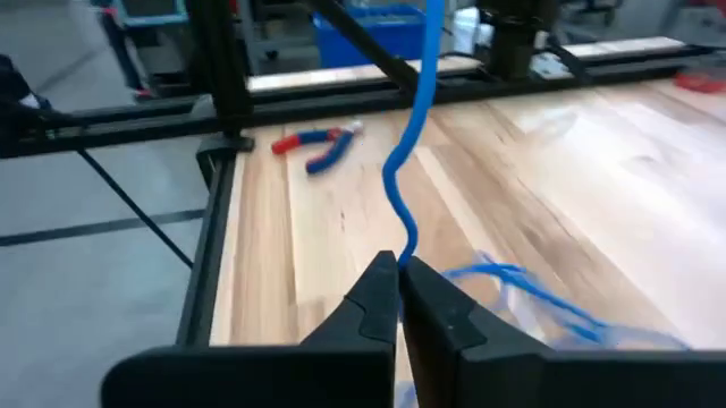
What's the range from the camera to pixel (72,271)?
=> 127 cm
Tell me the distance from the viewpoint to pixel (52,204).
=> 158 cm
Give the depth of pixel (50,171) relative to the camera.
=> 179 cm
